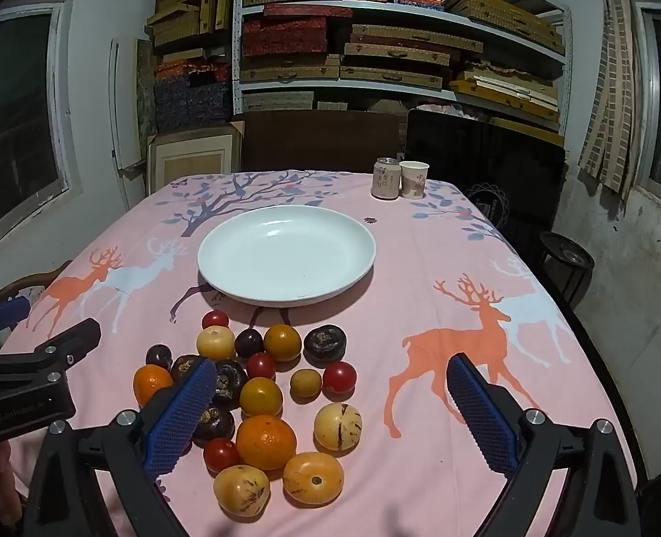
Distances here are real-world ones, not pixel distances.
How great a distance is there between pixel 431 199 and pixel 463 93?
40.20 inches

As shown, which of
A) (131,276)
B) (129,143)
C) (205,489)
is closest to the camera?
(205,489)

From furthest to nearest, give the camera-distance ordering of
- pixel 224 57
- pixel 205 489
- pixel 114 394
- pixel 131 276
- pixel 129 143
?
pixel 224 57 > pixel 129 143 > pixel 131 276 > pixel 114 394 > pixel 205 489

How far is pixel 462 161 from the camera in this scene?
4.255 feet

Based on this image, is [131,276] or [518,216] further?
[518,216]

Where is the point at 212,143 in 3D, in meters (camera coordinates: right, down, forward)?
(-0.655, -0.697, 1.392)

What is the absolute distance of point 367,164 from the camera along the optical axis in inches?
57.36

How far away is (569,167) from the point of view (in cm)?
119.9

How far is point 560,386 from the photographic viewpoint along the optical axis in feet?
0.741

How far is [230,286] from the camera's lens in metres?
0.361

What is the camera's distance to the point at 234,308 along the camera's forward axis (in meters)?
0.343

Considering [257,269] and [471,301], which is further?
[257,269]

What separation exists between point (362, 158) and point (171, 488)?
60.16 inches

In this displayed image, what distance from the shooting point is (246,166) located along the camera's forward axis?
1.494 metres

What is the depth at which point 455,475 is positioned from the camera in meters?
0.173

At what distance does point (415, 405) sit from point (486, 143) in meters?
1.454

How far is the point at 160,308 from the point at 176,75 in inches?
68.71

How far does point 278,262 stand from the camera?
0.416m

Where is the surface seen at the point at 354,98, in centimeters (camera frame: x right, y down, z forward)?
(12.8, -93.0, 136.3)

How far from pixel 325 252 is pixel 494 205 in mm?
1361

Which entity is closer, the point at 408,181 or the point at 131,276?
the point at 131,276

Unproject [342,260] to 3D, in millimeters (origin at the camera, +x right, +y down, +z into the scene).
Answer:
(18, -12, 425)

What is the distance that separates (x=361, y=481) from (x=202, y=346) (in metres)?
0.192
